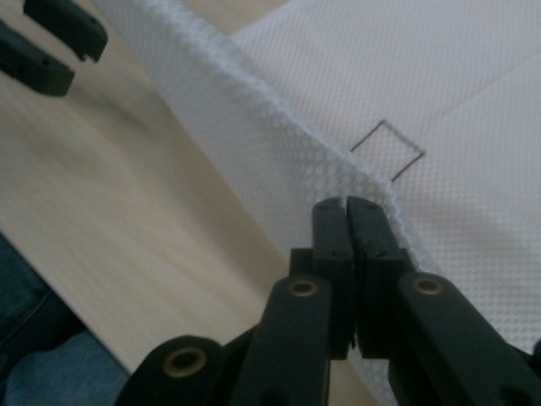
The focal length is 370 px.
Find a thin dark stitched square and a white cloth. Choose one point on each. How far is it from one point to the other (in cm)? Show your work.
Thin dark stitched square: at (386, 149), depth ≈ 21.8 cm
White cloth: at (494, 109), depth ≈ 23.3 cm
Difference across the image ≈ 7.8 cm
Depth difference = 23.3 - 21.8 = 1.5 cm
Distance = √(difference across the image² + depth difference²) = √(7.8² + 1.5²) = 7.9 cm
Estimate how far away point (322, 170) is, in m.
0.135
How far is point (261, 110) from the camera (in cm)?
15.1
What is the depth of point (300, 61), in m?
0.251
